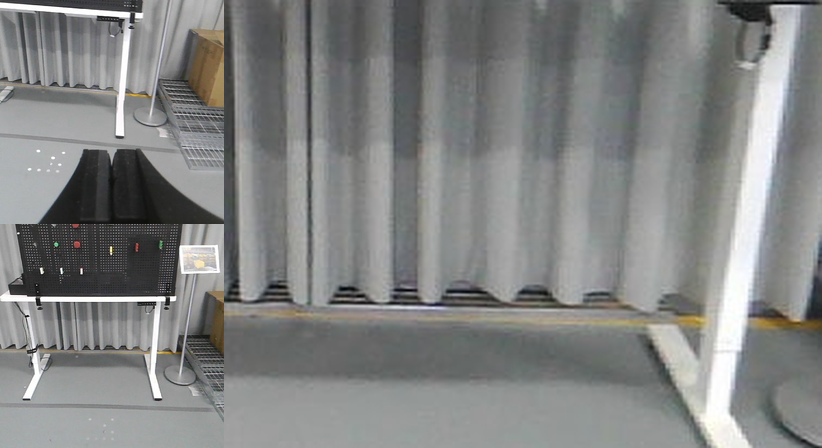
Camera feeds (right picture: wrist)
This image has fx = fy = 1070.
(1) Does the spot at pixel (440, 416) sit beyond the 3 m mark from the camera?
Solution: nope
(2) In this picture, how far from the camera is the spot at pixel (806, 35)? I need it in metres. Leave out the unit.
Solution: 2.27
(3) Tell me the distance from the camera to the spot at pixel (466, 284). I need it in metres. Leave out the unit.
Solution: 2.37
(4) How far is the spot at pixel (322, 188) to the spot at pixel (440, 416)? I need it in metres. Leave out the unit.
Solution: 0.54
